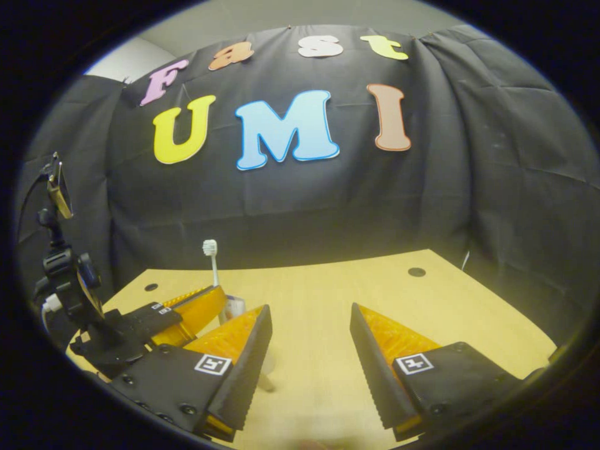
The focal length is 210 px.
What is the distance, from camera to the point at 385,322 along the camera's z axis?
0.350ft

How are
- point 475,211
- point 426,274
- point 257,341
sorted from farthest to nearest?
point 475,211 > point 426,274 > point 257,341

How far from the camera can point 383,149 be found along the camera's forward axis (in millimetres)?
598

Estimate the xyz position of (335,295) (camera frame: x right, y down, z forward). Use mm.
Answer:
(80, 184, 428)

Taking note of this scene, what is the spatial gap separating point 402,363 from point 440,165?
76.5 centimetres

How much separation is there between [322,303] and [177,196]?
0.688 metres

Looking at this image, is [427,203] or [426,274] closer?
[426,274]

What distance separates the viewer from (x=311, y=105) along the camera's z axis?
603 mm

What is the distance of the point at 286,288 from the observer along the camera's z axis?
0.484 meters

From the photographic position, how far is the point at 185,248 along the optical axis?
28.27 inches

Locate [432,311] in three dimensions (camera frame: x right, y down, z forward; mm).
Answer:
(265, 198, 304)

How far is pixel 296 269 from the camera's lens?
1.918 feet

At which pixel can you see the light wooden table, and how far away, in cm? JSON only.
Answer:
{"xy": [318, 294], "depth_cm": 44.4}

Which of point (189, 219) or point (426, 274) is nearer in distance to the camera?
point (426, 274)

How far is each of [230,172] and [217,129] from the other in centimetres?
22.4

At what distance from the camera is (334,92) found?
1.918 ft

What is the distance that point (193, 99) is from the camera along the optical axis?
0.634 meters

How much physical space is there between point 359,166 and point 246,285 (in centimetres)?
54.3

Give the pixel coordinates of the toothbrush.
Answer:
(211,253)
